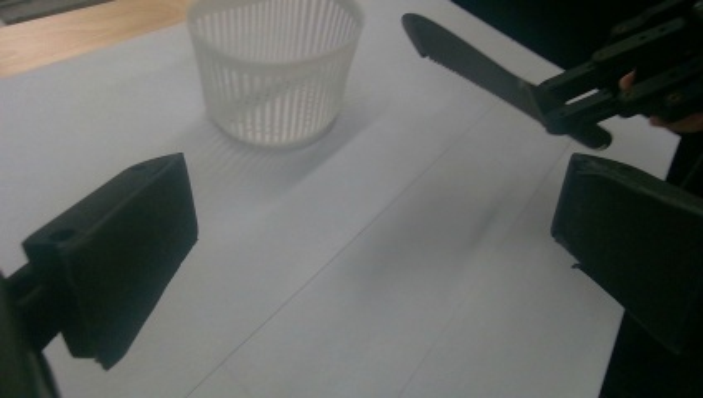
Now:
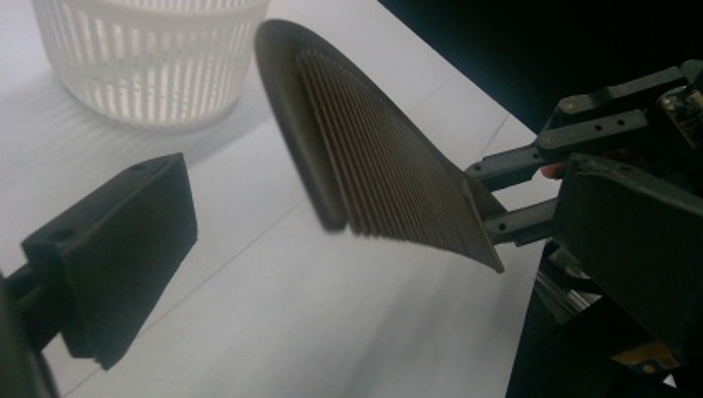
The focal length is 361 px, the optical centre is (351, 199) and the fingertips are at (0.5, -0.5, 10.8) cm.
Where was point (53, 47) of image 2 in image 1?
[209, 92]
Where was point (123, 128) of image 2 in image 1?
[256, 149]
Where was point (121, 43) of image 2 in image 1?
[248, 86]
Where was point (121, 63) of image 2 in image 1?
[249, 100]
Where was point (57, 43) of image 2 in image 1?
[210, 91]
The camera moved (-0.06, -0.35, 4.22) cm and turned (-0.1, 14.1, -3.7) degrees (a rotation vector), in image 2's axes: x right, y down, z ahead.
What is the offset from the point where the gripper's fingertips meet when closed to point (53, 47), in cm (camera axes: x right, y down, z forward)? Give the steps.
Same point in image 1: (209, 92)
Lens distortion: small
Corrected for the turn = (209, 92) rotated by (0.1, -14.1, 3.7) degrees = (102, 63)
Parallax in x = 102 - 53 = 49 px
Pixels from centre = 102 - 351 = -249 px
Depth = (focal length * move right - pixels from centre * move ahead) / parallax = (361 * (-0.06) - (-249) * 4.22) / 49 = (-21.66 - (-1050.78)) / 49 = 1029.12 / 49 = 21.0 cm
Right of the camera ≈ -17.5 cm
Down from the camera ≈ -8.9 cm
Offset = (right, down, depth) - fingertips = (-17.5, -8.9, 21.0) - (0.5, -0.5, 10.8) = (-18.0, -8.4, 10.2) cm
Between the fingers? no
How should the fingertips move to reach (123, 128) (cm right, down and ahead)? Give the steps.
Same point in image 1: (256, 149)
Lens distortion: small
Corrected for the turn = (256, 149) rotated by (0.1, -14.1, 3.7) degrees = (156, 133)
Parallax in x = 156 - 123 = 33 px
Pixels from centre = 156 - 351 = -195 px
Depth = (focal length * move right - pixels from centre * move ahead) / parallax = (361 * (-0.06) - (-195) * 4.22) / 33 = (-21.66 - (-822.9)) / 33 = 801.24 / 33 = 24.3 cm
Right of the camera ≈ -15.5 cm
Down from the camera ≈ -4.8 cm
Offset = (right, down, depth) - fingertips = (-15.5, -4.8, 24.3) - (0.5, -0.5, 10.8) = (-16.0, -4.3, 13.5) cm
Between the fingers? no
